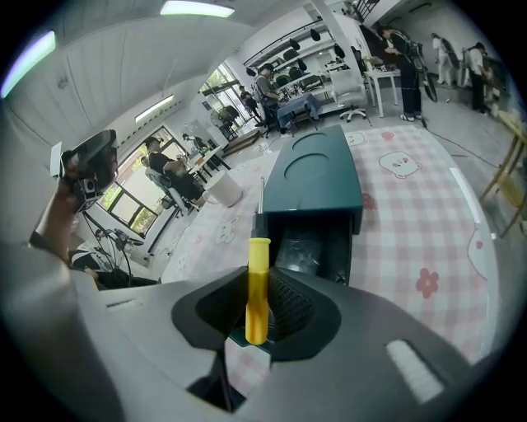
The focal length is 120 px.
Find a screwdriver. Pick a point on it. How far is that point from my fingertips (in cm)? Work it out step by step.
Where the fingertips would meet: at (252, 266), depth ≈ 10.7 cm
Screwdriver: at (257, 310), depth ≈ 8.8 cm
Ahead = object depth - fingertip depth = 8.8 - 10.7 = -1.9 cm
Right of the fingertips ≈ 0.4 cm
Down from the fingertips ≈ 3.3 cm
Total distance = √(ahead² + right² + down²) = √((-1.9)² + 0.4² + 3.3²) = 3.8 cm
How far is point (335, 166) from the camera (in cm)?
16.4
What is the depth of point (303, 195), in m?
0.165
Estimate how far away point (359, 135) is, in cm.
26.5
